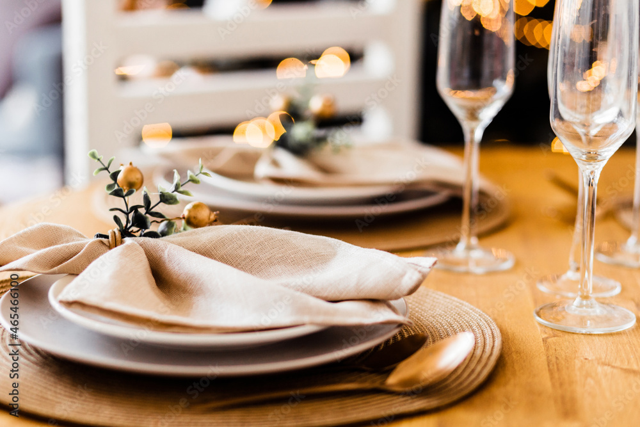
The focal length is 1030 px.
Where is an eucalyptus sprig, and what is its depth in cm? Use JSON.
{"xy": [147, 209], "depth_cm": 71.9}
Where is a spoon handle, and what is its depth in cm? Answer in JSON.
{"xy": [292, 394], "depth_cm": 61.5}
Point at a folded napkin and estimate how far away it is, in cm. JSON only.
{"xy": [329, 164], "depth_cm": 104.7}
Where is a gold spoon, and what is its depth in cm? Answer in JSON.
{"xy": [395, 382], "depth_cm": 62.6}
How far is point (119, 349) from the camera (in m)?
0.638
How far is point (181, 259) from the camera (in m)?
0.680
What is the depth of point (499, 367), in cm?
66.6
